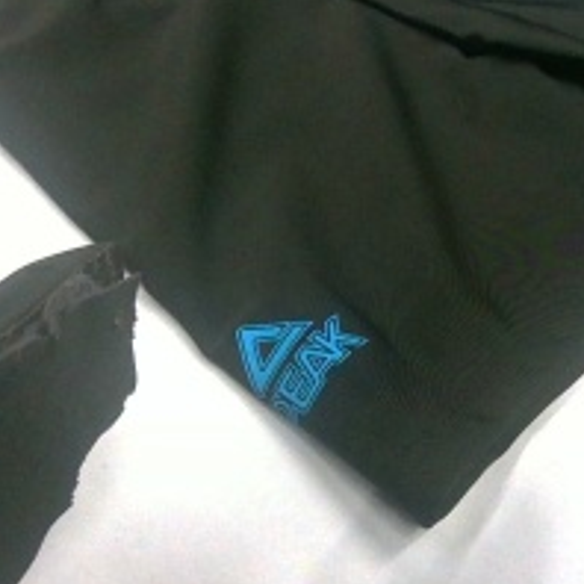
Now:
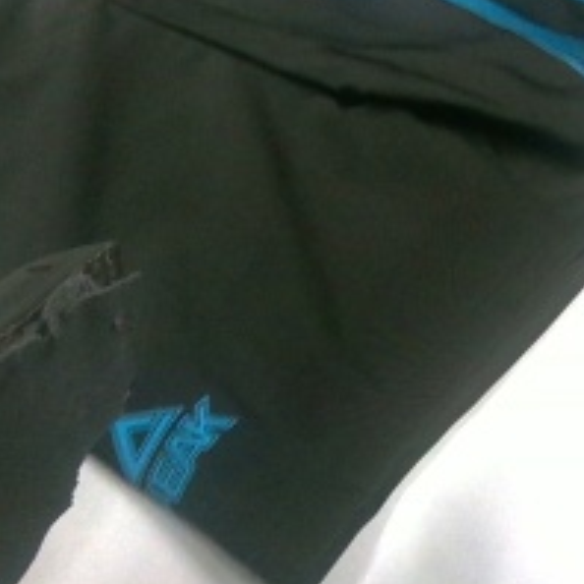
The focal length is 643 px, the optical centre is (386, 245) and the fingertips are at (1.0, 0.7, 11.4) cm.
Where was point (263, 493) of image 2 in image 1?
[394, 415]
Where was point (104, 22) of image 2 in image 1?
out of view
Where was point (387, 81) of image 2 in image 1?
[514, 32]
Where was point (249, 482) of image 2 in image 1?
[379, 403]
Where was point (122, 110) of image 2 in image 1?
[247, 43]
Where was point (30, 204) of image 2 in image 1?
[158, 123]
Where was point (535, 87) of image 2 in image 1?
out of view
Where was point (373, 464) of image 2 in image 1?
[507, 398]
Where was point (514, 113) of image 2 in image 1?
out of view
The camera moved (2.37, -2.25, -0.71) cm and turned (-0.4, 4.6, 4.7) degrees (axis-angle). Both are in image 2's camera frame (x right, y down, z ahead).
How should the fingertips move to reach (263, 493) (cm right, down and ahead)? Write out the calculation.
Match in image 1: (394, 415)
Lens distortion: small
Corrected for the turn = (394, 415) rotated by (0.4, -4.6, -4.7) degrees = (356, 411)
Disparity in x = 356 - 263 = 93 px
Pixels from centre = 356 - 386 = -30 px
Depth = (focal length * move right - pixels from centre * move ahead) / disparity = (643 * 2.37 - (-30) * (-0.71)) / 93 = (1523.91 - 21.3) / 93 = 1502.61 / 93 = 16.2 cm
Right of the camera = (x - centre x) * depth / focal length = (263 - 386) * 16.2 / 643 = -3.1 cm
Down from the camera = (y - centre y) * depth / focal length = (493 - 245) * 16.2 / 643 = 6.2 cm
From the fingertips = (right, down, depth) - fingertips = (-3.1, 6.2, 16.2) - (1.0, 0.7, 11.4) = (-4.1, 5.5, 4.8) cm
Would the fingertips close on that exact spot? no
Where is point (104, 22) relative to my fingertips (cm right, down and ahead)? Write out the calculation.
Match in image 1: out of view, so can't triangulate
Depth ≈ 29.0 cm
Right of the camera ≈ -12.8 cm
Down from the camera ≈ -10.2 cm
From the fingertips = (right, down, depth) - fingertips = (-12.8, -10.2, 29.0) - (1.0, 0.7, 11.4) = (-13.8, -10.9, 17.6) cm
Would the fingertips close on that exact spot? no
